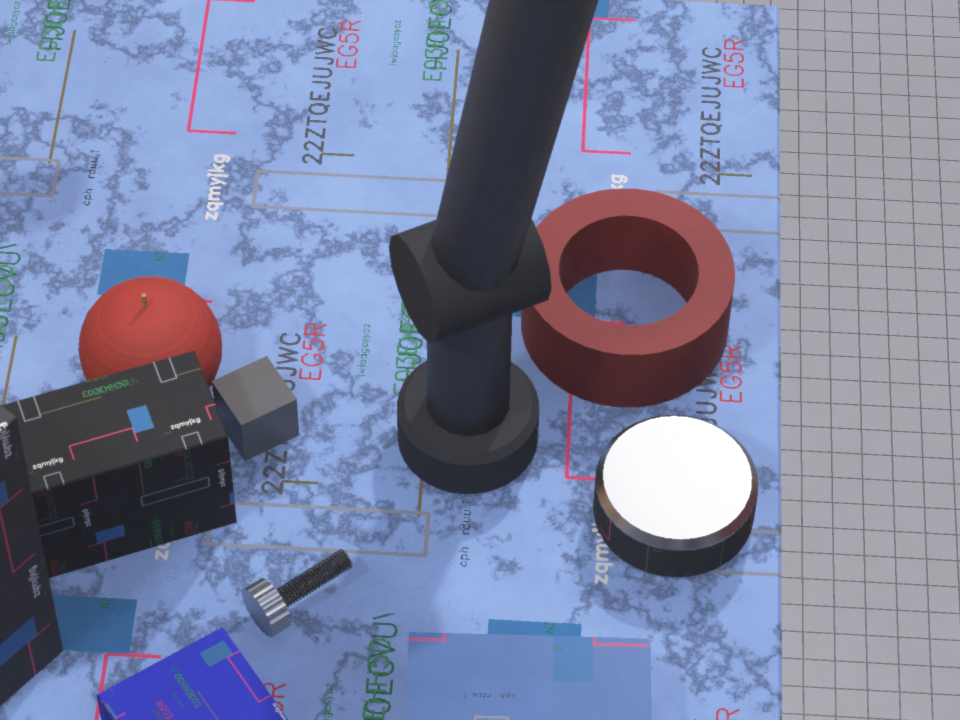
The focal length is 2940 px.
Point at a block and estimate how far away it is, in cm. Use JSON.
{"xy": [256, 408], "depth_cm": 155.0}
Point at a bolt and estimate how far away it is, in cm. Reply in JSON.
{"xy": [277, 601], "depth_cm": 148.7}
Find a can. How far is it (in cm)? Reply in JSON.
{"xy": [675, 496], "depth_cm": 151.8}
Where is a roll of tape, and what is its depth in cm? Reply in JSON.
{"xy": [631, 350], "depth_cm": 155.8}
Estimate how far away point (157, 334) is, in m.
1.536
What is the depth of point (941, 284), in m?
2.506
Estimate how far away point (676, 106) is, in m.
1.725
